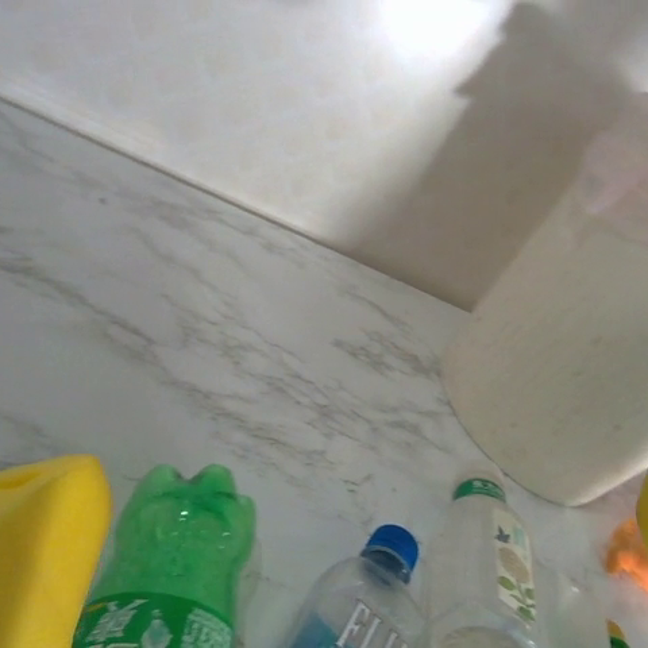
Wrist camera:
From the jaws, how far left or right is the blue-capped bottle @ (359, 606), in centimetres? Answer: left by 0.6 cm
In the wrist-mounted camera's picture, how far above or below the tool's aim does the green bottle @ (164, 593) appear, in centimetres? Answer: down by 11.1 cm
Could you work out how far sideways the hand needs to shift to line up with the green bottle @ (164, 593), in centimetres? Answer: left by 7.8 cm
